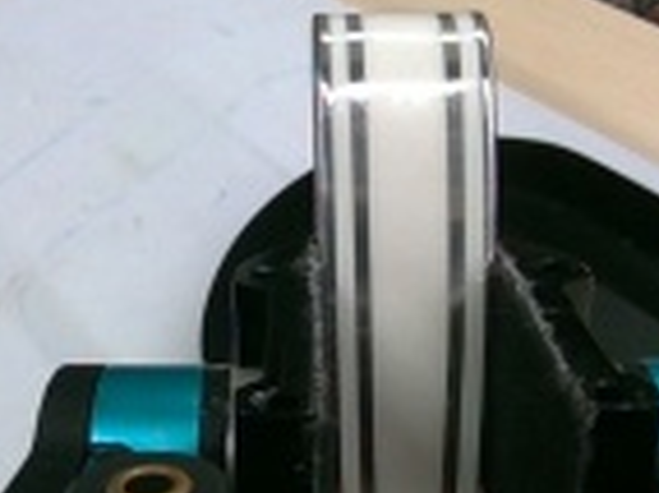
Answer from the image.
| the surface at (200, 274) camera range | 380 millimeters. |
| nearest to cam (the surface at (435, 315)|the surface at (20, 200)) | The surface at (435, 315). |
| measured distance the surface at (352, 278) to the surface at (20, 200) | 362 millimeters. |
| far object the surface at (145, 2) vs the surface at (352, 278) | The surface at (145, 2). |
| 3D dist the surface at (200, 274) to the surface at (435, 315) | 296 millimeters. |
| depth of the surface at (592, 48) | 449 millimeters. |
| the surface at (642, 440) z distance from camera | 72 millimeters. |
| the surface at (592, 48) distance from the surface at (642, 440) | 401 millimeters. |
